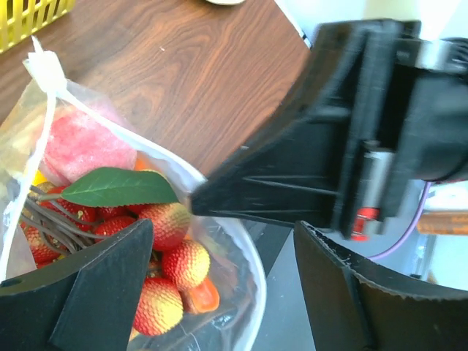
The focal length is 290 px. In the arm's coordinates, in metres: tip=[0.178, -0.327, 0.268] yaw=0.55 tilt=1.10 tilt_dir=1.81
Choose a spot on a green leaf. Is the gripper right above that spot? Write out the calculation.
Green leaf: at (107, 186)
Where the gripper would land: (176, 225)
Gap right in the picture ~ -0.046 m
Gap up in the picture ~ 0.026 m
Picture right, in the arm's axes = (cos(yaw), sin(yaw)) = (cos(0.55), sin(0.55)) = (0.853, 0.523)
Picture up, in the arm's axes = (-sin(yaw), cos(yaw)) = (-0.523, 0.853)
Move = gap right * picture right + gap up * picture up = -0.046 * (0.853, 0.523) + 0.026 * (-0.523, 0.853) = (-0.053, -0.002) m
New position = tip + move = (0.178, -0.327) + (-0.053, -0.002) = (0.125, -0.329) m
Distance to move = sqrt((-0.053)**2 + (-0.002)**2) = 0.053 m
Lined up (within 0.02 m)? 0.053 >= 0.02, so no
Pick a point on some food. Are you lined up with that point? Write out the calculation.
Food: at (186, 263)
Where the gripper would land: (176, 225)
Gap right in the picture ~ 0.008 m
Gap up in the picture ~ -0.027 m
Picture right, in the arm's axes = (cos(yaw), sin(yaw)) = (cos(0.55), sin(0.55)) = (0.853, 0.523)
Picture up, in the arm's axes = (-sin(yaw), cos(yaw)) = (-0.523, 0.853)
Move = gap right * picture right + gap up * picture up = 0.008 * (0.853, 0.523) + (-0.027) * (-0.523, 0.853) = (0.021, -0.019) m
New position = tip + move = (0.178, -0.327) + (0.021, -0.019) = (0.199, -0.346) m
Distance to move = sqrt(0.021**2 + (-0.019)**2) = 0.028 m
Lined up (within 0.02 m)? 0.028 >= 0.02, so no
